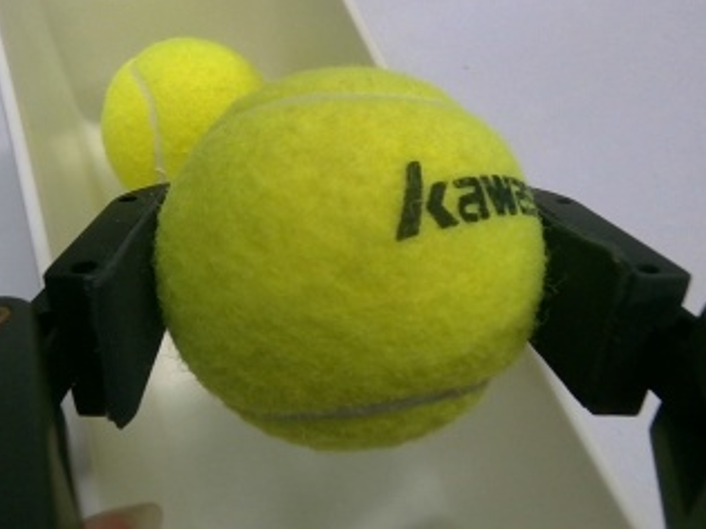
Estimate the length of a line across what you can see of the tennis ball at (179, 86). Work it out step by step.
Actual span ≈ 5.3 cm
Endpoints: (111, 160), (218, 46)
Span in pixels = sqrt((218 - 111)^2 + (160 - 46)^2) = 156 px
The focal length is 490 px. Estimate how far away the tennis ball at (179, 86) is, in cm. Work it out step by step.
Distance from the camera = focal length * actual span / span in pixels = 490 * 5.3 / 156 = 16.6 cm
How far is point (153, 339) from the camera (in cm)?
9.3
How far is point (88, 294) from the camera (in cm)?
7.2
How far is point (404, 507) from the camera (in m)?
0.177
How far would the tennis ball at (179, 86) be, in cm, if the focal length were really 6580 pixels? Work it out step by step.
Distance from the camera = focal length * actual span / span in pixels = 6580 * 5.3 / 156 = 223.6 cm
